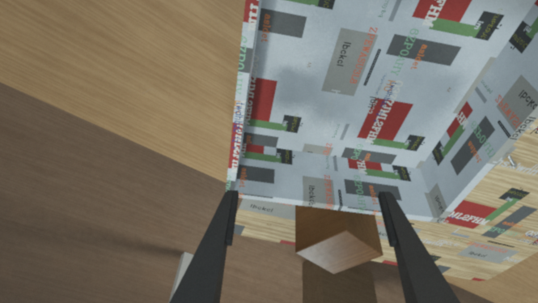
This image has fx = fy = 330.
Relative to the camera, the bolt sits at a depth of 0.328 meters.
For the fingers to line up with the cube at <336, 237>, the hand should shift 0.036 meters right.
The left/right displacement of the bin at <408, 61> relative to the tool tip is 0.084 meters right.
The forward distance from the fingertips along the approach axis to the bin is 0.136 meters.
Of the two candidates, the point at <510, 225> and the point at <462, 7>, the one nearest the TCP is the point at <462, 7>.
Measured along the approach axis, the fingertips are short of the cube at <336, 237> by 0.074 meters.
For alignment with the bolt, the direction of travel is right.
